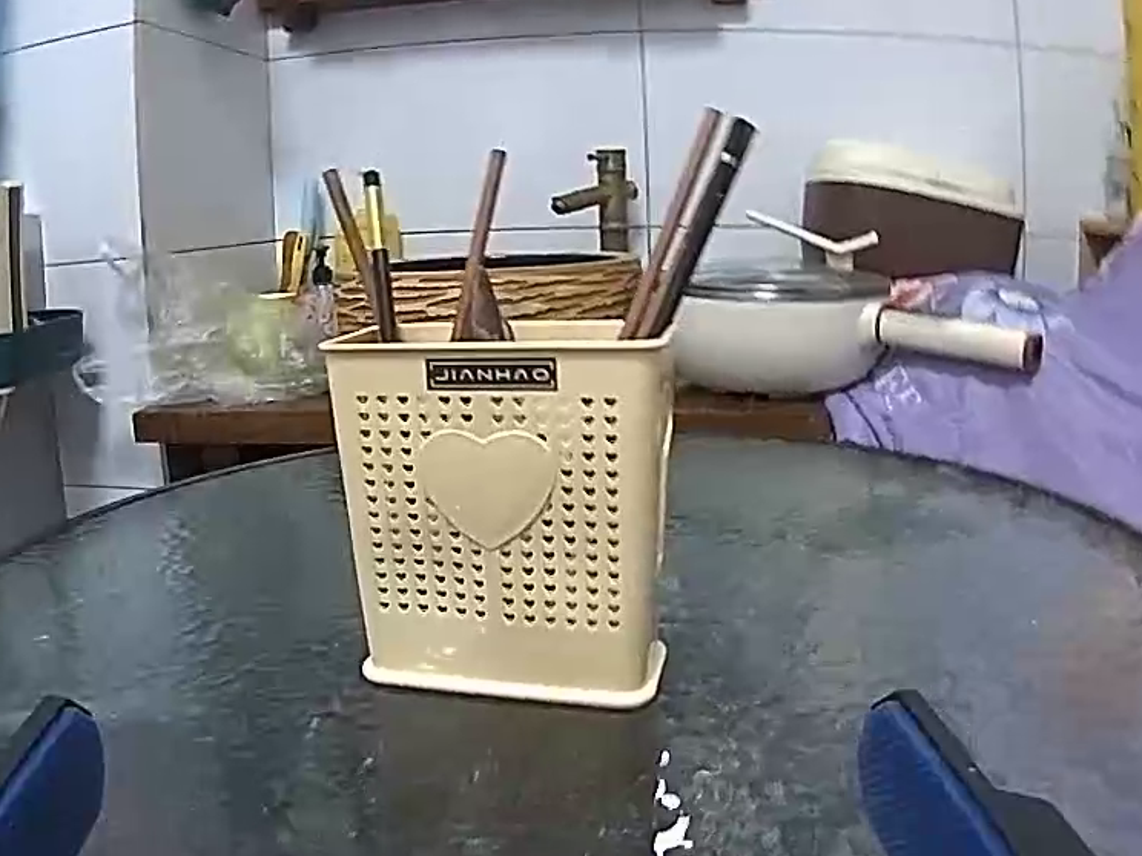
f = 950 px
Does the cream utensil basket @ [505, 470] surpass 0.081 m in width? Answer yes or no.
Yes
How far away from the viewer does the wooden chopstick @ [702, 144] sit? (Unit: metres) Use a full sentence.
The wooden chopstick @ [702, 144] is at a depth of 0.402 m.
